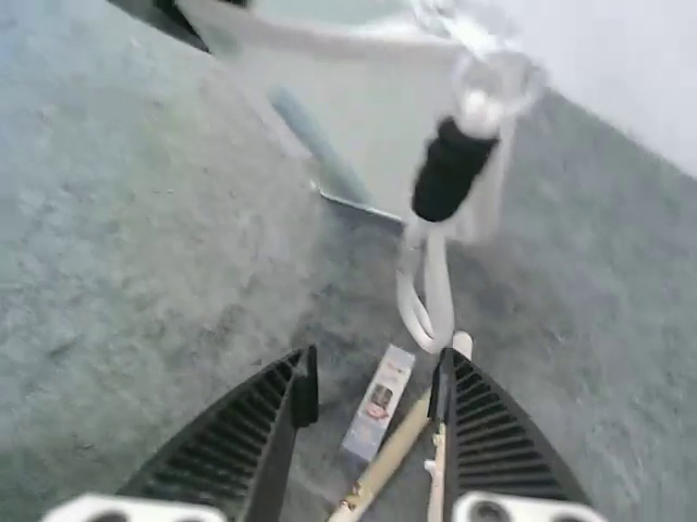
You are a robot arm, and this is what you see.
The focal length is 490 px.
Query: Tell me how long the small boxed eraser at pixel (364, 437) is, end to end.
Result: I'd put the small boxed eraser at pixel (364, 437) at 58 millimeters.
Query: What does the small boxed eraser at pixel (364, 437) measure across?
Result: Around 16 millimeters across.
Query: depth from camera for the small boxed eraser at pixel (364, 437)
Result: Depth: 240 millimeters.
